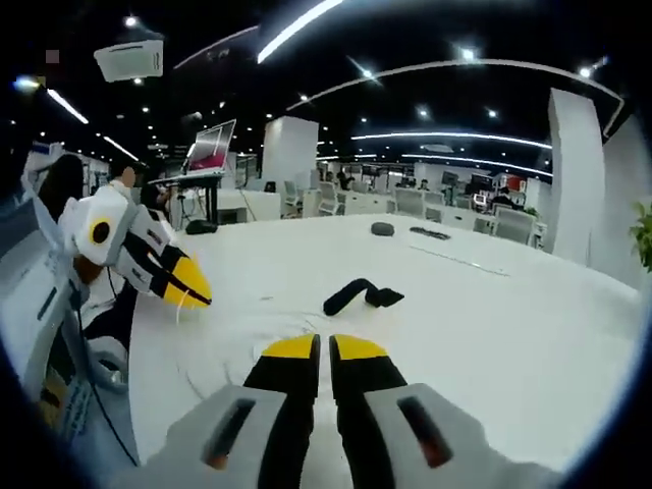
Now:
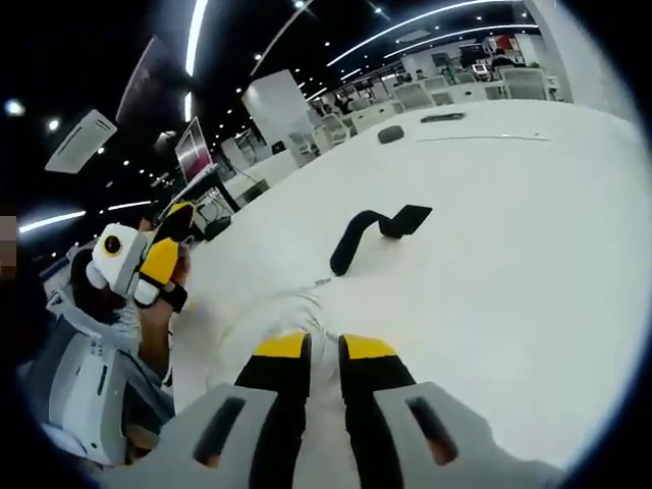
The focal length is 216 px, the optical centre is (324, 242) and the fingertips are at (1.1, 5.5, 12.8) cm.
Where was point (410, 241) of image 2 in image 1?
[384, 312]
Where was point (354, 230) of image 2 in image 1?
[350, 289]
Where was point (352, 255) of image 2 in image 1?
[344, 305]
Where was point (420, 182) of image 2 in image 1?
[399, 276]
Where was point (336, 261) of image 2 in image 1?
[329, 304]
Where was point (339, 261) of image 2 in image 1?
[332, 305]
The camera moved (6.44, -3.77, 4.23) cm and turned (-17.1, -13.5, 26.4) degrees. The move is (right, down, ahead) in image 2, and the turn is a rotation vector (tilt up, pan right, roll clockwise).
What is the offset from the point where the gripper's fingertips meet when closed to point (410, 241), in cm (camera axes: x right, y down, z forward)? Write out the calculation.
Same point in image 1: (384, 312)
Lens distortion: too large to triangulate
Estimated depth ≈ 17.9 cm
Right of the camera ≈ 7.5 cm
Down from the camera ≈ -0.1 cm
Offset = (right, down, depth) - fingertips = (7.5, -0.1, 17.9) - (1.1, 5.5, 12.8) = (6.4, -5.6, 5.1) cm
Between the fingers? no
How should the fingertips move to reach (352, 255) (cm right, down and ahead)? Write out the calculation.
Same point in image 1: (344, 305)
Lens distortion: small
Corrected for the turn = (344, 305) rotated by (17.1, 13.5, -26.4) degrees = (407, 215)
Shift in x = 407 - 352 = 55 px
Pixels from centre = 407 - 324 = 83 px
Depth = (focal length * move right - pixels from centre * move ahead) / shift = (216 * 6.44 - 83 * 4.23) / 55 = (1391.04 - 351.09) / 55 = 1039.95 / 55 = 18.9 cm
Right of the camera = (x - centre x) * depth / focal length = (352 - 324) * 18.9 / 216 = 2.4 cm
Down from the camera = (y - centre y) * depth / focal length = (255 - 242) * 18.9 / 216 = 1.1 cm
Offset = (right, down, depth) - fingertips = (2.4, 1.1, 18.9) - (1.1, 5.5, 12.8) = (1.3, -4.4, 6.1) cm
Between the fingers? no
